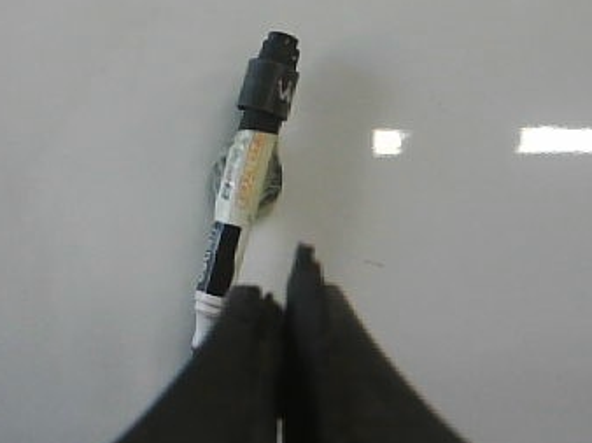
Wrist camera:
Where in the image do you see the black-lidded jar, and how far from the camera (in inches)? No black-lidded jar visible.
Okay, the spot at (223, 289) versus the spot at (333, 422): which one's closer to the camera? The spot at (333, 422).
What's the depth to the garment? Not in view.
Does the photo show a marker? Yes.
